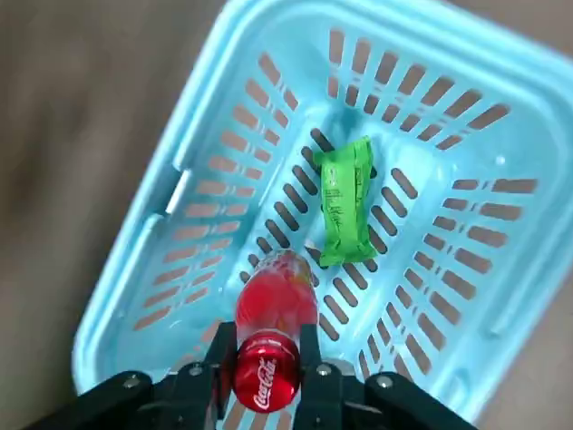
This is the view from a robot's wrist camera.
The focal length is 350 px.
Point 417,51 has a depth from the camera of 8 inches.
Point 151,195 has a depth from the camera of 8 inches.
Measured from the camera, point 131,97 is 16 inches away.
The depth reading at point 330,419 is 3 inches.
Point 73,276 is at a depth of 17 inches.
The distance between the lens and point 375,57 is 9 inches.
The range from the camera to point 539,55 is 7 inches.
